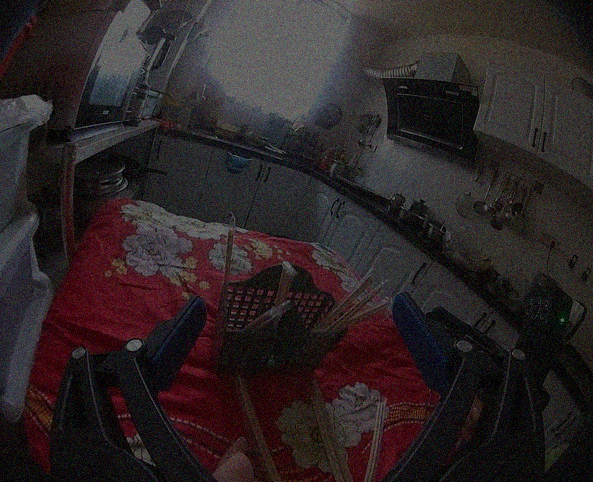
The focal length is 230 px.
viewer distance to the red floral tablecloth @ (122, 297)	12 in
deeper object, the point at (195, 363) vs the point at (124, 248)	The point at (124, 248)
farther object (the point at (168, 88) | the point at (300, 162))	The point at (300, 162)
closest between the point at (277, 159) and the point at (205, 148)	The point at (205, 148)
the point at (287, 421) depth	9 in
